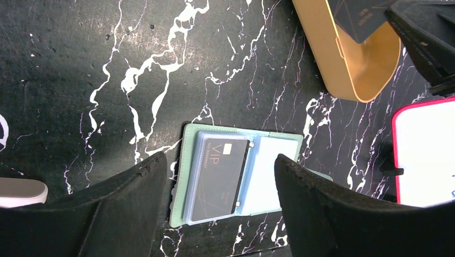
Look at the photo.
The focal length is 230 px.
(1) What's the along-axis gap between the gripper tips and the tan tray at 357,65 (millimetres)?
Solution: 186 mm
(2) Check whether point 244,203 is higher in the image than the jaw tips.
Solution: no
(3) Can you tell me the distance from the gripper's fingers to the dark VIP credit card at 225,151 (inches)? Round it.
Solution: 3 in
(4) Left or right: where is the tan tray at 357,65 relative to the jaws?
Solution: right
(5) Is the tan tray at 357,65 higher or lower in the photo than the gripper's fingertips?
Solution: higher
